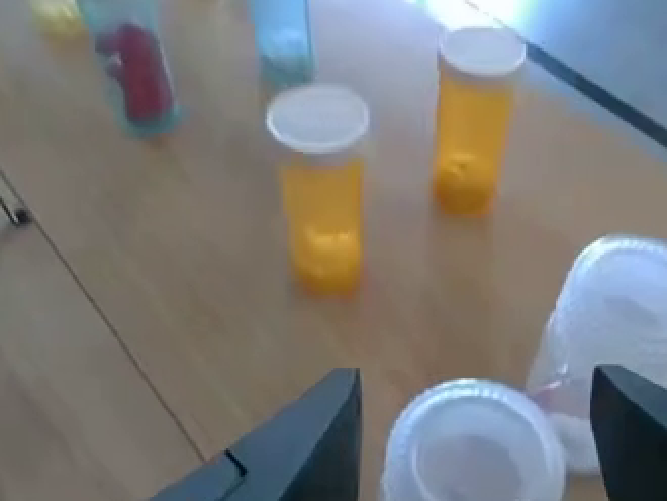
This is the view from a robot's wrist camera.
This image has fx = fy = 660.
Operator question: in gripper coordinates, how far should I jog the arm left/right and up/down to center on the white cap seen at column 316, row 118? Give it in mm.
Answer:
left by 38 mm, up by 36 mm
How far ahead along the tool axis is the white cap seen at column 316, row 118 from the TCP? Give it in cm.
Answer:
7.5 cm
